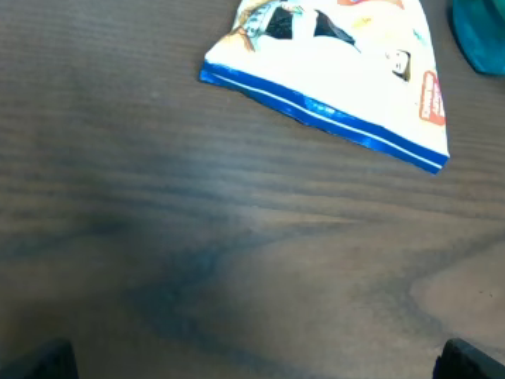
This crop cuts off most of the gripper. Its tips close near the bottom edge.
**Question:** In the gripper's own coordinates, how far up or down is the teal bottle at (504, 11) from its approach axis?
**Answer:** Up: 5.5 centimetres.

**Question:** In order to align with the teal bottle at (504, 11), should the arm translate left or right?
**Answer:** Right.

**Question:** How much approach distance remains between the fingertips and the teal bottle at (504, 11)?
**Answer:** 22.5 centimetres.

